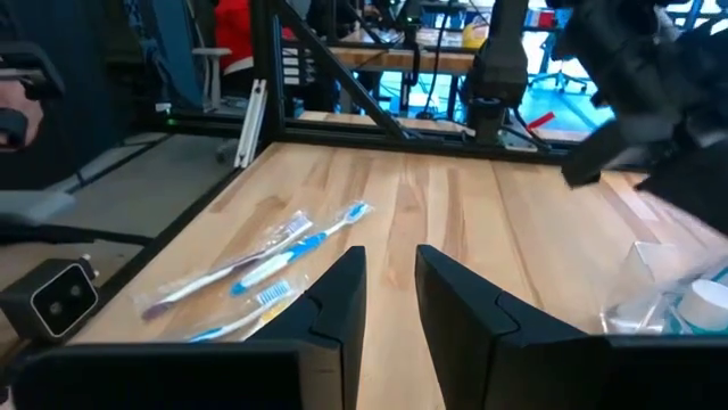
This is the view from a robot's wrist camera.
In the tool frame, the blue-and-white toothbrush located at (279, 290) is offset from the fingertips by 8.3 centimeters left, 13.2 centimeters down and 18.1 centimeters forward.
